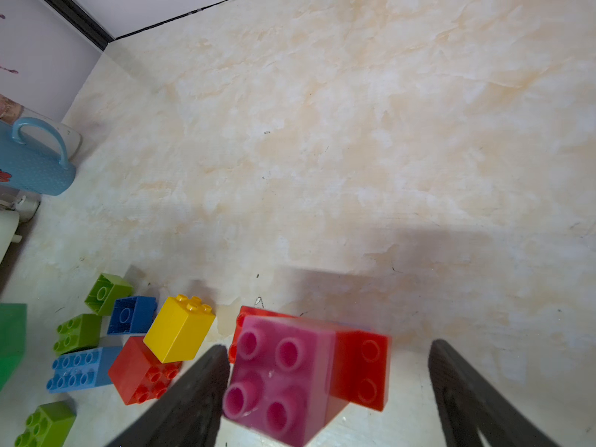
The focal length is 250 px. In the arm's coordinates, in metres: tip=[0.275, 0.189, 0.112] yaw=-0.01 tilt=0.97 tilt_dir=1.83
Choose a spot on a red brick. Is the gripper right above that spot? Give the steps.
Red brick: at (363, 371)
Spot straight below the gripper: (330, 357)
Gap right in the picture ≈ 0.002 m
Gap up in the picture ≈ -0.007 m
Picture right, in the arm's axes = (cos(yaw), sin(yaw)) = (cos(-0.01), sin(-0.01)) = (1.000, -0.010)
Picture up, in the arm's axes = (-sin(yaw), cos(yaw)) = (0.010, 1.000)
Move = gap right * picture right + gap up * picture up = 0.002 * (1.000, -0.010) + (-0.007) * (0.010, 1.000) = (0.002, -0.007) m
Goal = tip + move = (0.275, 0.189) + (0.002, -0.007) = (0.277, 0.182) m
Distance to move = sqrt(0.002^2 + (-0.007)^2) = 0.007 m
Lined up (within 0.02 m)? 0.007 < 0.02, so yes
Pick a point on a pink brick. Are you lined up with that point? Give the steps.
Pink brick: at (278, 371)
Spot straight below the gripper: (330, 357)
Gap right in the picture ≈ -0.012 m
Gap up in the picture ≈ -0.003 m
Picture right, in the arm's axes = (cos(yaw), sin(yaw)) = (cos(-0.01), sin(-0.01)) = (1.000, -0.010)
Picture up, in the arm's axes = (-sin(yaw), cos(yaw)) = (0.010, 1.000)
Move = gap right * picture right + gap up * picture up = -0.012 * (1.000, -0.010) + (-0.003) * (0.010, 1.000) = (-0.012, -0.003) m
Goal = tip + move = (0.275, 0.189) + (-0.012, -0.003) = (0.263, 0.186) m
Distance to move = sqrt((-0.012)^2 + (-0.003)^2) = 0.012 m
Lined up (within 0.02 m)? 0.012 < 0.02, so yes
